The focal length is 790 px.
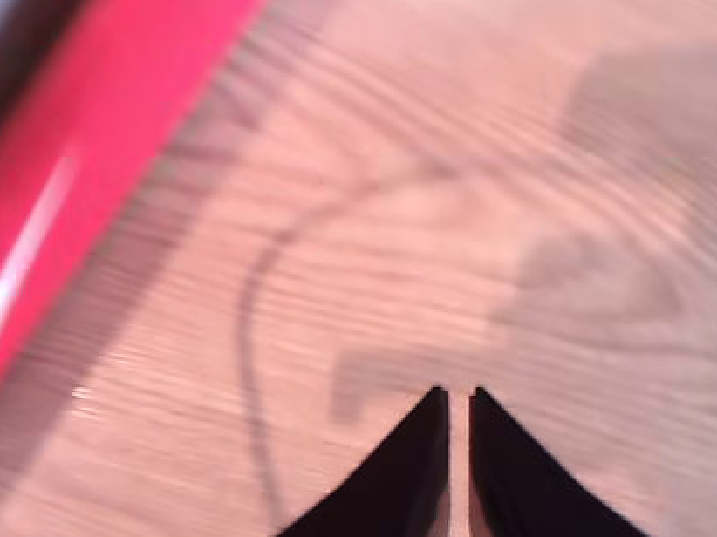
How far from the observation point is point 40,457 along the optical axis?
0.756 feet

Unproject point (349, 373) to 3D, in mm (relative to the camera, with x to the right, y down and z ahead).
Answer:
(-2, 30, 228)

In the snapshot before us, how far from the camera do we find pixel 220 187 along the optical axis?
0.229 meters

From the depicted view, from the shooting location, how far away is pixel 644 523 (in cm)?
22.6

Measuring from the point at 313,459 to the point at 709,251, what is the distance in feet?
0.425

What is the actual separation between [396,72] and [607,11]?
6.5 centimetres

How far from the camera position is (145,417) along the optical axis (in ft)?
0.753

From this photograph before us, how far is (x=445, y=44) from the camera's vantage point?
0.226m

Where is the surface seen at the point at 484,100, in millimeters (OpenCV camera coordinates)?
(36, -49, 226)

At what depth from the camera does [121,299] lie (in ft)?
0.753

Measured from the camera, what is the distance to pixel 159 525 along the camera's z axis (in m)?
0.230

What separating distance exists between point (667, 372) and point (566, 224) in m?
0.053

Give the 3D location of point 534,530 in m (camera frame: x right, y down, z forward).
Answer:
(0.019, 0.028, 0.085)

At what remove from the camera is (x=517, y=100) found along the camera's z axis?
0.742 ft

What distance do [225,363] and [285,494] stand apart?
0.132 feet

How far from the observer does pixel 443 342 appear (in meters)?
0.227

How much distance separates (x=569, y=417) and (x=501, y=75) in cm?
10.2

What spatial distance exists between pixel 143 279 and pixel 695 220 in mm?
159
